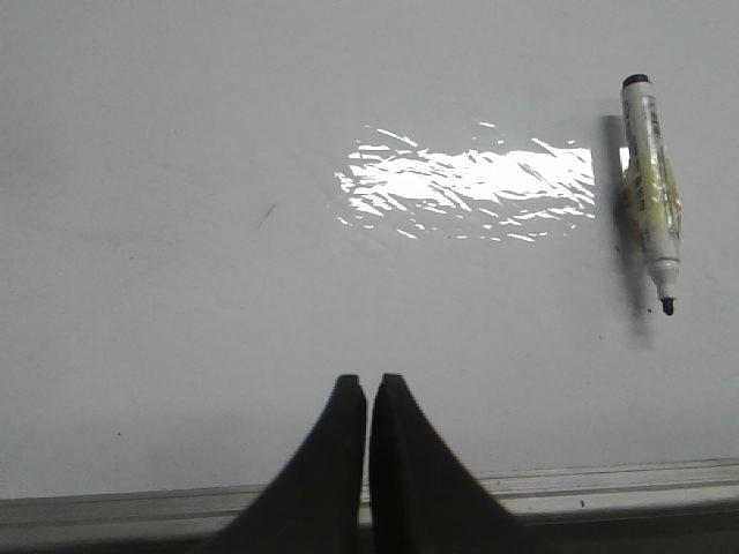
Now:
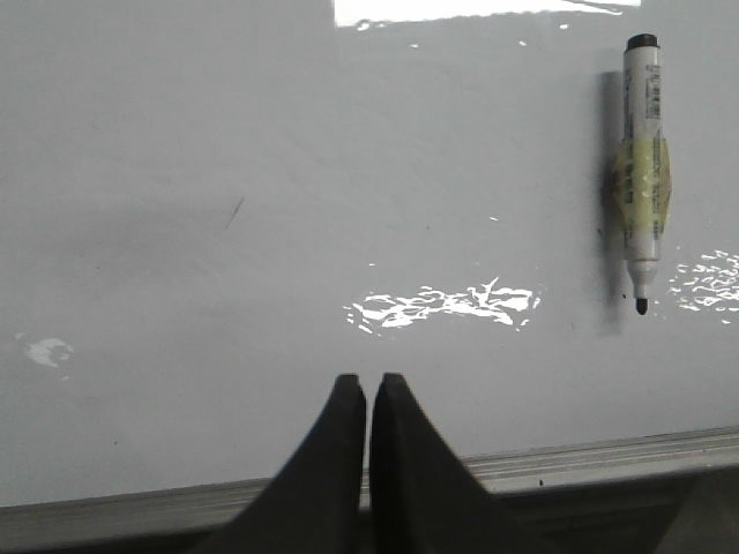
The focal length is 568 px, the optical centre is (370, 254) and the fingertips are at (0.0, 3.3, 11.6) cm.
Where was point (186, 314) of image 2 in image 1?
[210, 306]
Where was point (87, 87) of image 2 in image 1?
[143, 106]
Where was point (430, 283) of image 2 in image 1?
[451, 291]
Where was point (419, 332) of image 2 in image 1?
[442, 337]
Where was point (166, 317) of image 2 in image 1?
[190, 308]
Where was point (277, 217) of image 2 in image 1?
[305, 221]
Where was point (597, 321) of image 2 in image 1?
[625, 333]
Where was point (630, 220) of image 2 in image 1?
[645, 224]
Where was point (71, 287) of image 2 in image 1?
[103, 274]
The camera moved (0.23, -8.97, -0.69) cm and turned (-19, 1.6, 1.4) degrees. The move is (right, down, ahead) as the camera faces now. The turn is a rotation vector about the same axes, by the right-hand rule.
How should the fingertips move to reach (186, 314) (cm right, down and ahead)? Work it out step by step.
Match in image 1: (210, 306)
Lens distortion: small
Corrected for the turn = (210, 306) rotated by (19, -1.6, -1.4) degrees = (187, 119)
Disparity in y = 119 - 314 = -195 px
Pixels from centre = 119 - 254 = -135 px
Depth = (focal length × move down - pixels from centre × move ahead) / disparity = (568 × (-8.97) - (-135) × (-0.69)) / (-195) = (-5094.96 - 93.15) / (-195) = -5188.11 / (-195) = 26.6 cm
Right of the camera = (x - centre x) × depth / focal length = (186 - 370) × 26.6 / 568 = -8.6 cm
Down from the camera = (y - centre y) × depth / focal length = (314 - 254) × 26.6 / 568 = 2.8 cm
From the fingertips = (right, down, depth) - fingertips = (-8.6, 2.8, 26.6) - (0.0, 3.3, 11.6) = (-8.6, -0.5, 15.0) cm
Between the fingers? no
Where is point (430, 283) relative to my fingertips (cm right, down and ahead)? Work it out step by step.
Match in image 1: (451, 291)
Lens distortion: small
Corrected for the turn = (451, 291) rotated by (19, -1.6, -1.4) degrees = (436, 97)
Disparity in y = 97 - 283 = -186 px
Pixels from centre = 97 - 254 = -157 px
Depth = (focal length × move down - pixels from centre × move ahead) / disparity = (568 × (-8.97) - (-157) × (-0.69)) / (-186) = (-5094.96 - 108.33) / (-186) = -5203.29 / (-186) = 28.0 cm
Right of the camera = (x - centre x) × depth / focal length = (430 - 370) × 28.0 / 568 = 3.0 cm
Down from the camera = (y - centre y) × depth / focal length = (283 - 254) × 28.0 / 568 = 1.4 cm
From the fingertips = (right, down, depth) - fingertips = (3.0, 1.4, 28.0) - (0.0, 3.3, 11.6) = (3.0, -1.9, 16.4) cm
Between the fingers? no
